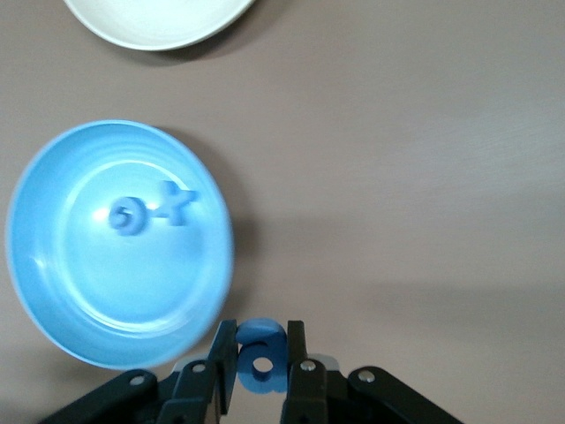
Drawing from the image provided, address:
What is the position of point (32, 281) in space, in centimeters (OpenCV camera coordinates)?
(-21.6, 5.8, 29.0)

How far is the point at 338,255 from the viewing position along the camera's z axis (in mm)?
265

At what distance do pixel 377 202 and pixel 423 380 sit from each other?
0.139 meters

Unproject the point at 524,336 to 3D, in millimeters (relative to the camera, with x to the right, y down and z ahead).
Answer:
(174, 89, 244)

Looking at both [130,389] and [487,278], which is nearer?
[130,389]

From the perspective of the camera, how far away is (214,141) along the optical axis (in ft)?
0.911

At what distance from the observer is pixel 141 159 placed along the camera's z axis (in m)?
0.274

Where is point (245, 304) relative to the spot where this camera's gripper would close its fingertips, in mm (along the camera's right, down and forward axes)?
(-20, 14, 114)

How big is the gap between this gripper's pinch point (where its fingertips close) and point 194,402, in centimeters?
7.3

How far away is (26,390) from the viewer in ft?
1.038

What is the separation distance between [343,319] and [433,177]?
12.6cm

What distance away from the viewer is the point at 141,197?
27.9 cm

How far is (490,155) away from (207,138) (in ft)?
0.706

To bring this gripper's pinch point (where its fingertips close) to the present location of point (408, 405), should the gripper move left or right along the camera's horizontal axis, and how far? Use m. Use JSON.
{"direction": "right", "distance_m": 0.046}

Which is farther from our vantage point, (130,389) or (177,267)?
(177,267)

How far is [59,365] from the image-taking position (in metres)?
0.310

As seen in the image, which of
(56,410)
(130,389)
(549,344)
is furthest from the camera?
(56,410)

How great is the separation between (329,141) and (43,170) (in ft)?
0.788

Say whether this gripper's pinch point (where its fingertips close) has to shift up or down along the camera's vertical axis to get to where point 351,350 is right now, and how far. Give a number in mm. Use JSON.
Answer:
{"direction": "down", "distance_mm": 47}

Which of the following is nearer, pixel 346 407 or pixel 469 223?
pixel 346 407

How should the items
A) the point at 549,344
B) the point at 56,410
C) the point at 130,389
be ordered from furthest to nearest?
the point at 56,410
the point at 549,344
the point at 130,389

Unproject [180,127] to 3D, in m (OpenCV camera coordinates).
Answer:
(-0.086, -0.071, 0.282)

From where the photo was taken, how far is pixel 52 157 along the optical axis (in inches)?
11.18

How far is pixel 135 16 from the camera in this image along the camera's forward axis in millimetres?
281

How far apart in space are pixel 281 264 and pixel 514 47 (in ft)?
0.757

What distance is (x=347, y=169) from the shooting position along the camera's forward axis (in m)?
0.261

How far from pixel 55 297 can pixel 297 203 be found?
22.4 cm
